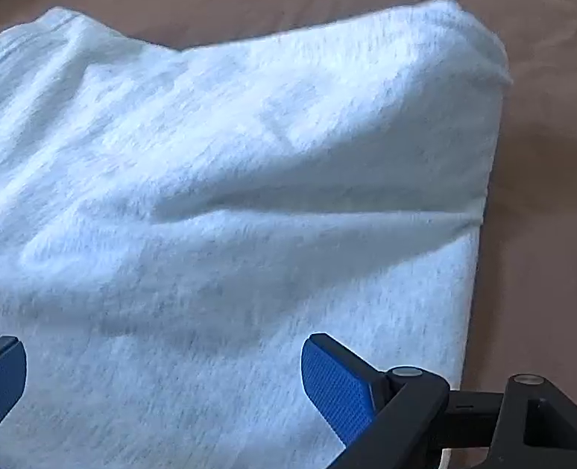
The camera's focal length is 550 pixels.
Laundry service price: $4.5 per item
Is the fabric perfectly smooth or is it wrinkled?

It is wrinkled, with soft folds running across it.

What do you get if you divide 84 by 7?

Dividing 84 by 7 gives 12.

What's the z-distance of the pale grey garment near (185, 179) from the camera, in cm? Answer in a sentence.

The pale grey garment near (185, 179) sits about 20.9cm away.

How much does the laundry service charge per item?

$4.5 per item

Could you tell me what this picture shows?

A pale grey-blue piece of fabric lies on a brown surface, with parts of a blue and black gripper visible at the lower edges.

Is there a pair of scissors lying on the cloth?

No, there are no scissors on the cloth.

